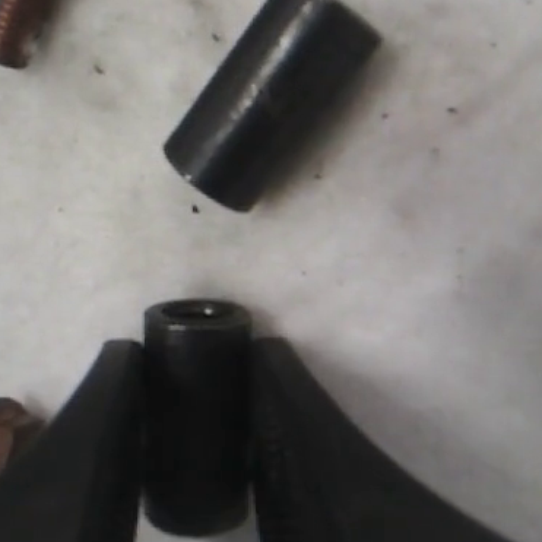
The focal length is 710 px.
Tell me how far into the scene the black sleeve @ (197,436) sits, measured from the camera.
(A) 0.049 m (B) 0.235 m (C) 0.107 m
C
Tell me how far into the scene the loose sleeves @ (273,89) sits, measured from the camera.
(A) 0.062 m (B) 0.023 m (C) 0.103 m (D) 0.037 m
C
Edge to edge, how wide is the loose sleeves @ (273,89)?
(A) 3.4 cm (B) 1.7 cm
B
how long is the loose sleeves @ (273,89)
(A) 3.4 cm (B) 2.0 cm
A
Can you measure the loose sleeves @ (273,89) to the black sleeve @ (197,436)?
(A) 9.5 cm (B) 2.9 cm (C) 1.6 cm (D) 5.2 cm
D
